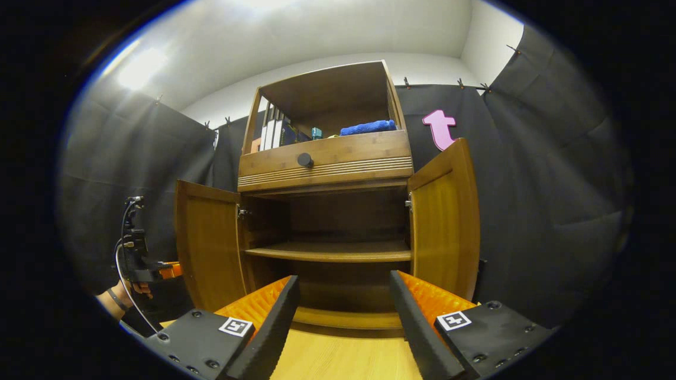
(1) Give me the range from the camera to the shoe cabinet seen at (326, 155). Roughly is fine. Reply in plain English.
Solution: The depth is 22 inches.
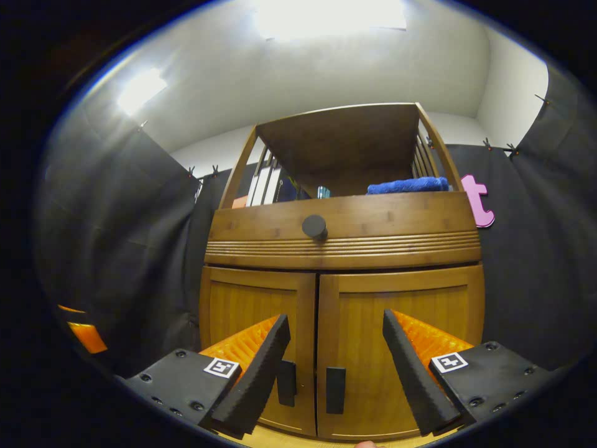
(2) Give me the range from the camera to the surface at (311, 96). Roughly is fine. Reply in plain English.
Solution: The depth is 72 inches.
